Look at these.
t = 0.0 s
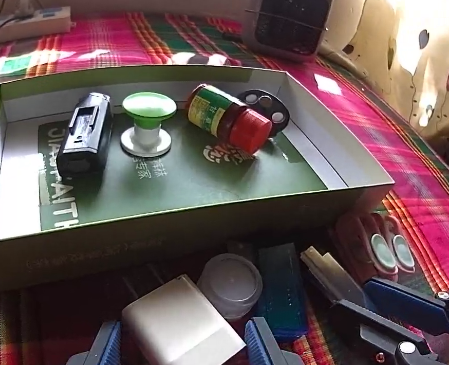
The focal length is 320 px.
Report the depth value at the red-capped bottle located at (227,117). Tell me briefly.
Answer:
About 21.2 centimetres from the camera.
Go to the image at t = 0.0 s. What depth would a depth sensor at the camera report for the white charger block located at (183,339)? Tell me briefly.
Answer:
10.3 centimetres or so.
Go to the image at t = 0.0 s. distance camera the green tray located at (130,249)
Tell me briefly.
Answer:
It's 12.8 centimetres away.
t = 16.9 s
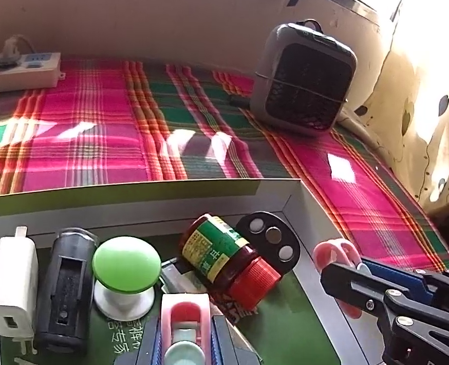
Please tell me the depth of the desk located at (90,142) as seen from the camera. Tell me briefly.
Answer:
Its depth is about 25.5 centimetres.
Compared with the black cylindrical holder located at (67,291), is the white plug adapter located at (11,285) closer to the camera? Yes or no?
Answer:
Yes.
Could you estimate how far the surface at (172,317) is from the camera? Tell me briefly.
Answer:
That's 10.9 centimetres.
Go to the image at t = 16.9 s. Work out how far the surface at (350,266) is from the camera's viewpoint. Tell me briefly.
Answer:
It's roughly 16.5 centimetres from the lens.
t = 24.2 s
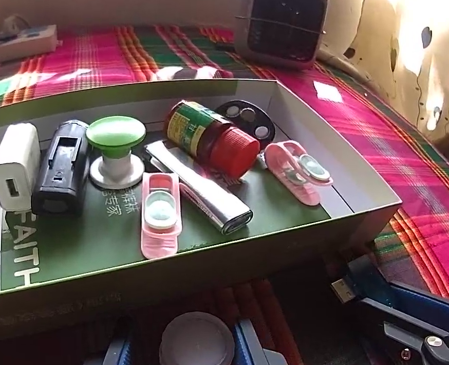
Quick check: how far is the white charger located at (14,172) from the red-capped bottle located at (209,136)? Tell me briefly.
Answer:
roughly 11.0 centimetres
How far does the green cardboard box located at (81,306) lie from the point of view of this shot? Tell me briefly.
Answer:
10.0 centimetres or so.
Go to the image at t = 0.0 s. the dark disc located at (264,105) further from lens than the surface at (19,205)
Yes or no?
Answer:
Yes.
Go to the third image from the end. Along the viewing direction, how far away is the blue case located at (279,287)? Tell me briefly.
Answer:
13.9 centimetres from the camera.
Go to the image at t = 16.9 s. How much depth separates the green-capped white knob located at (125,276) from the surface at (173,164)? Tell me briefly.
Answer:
Something like 13.5 centimetres.
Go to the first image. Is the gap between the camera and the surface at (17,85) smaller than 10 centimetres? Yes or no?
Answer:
No.
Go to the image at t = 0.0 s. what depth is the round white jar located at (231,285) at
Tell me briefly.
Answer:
Looks like 13.0 centimetres.
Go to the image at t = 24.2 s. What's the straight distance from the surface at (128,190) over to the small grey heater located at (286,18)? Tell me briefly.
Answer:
About 32.6 centimetres apart.
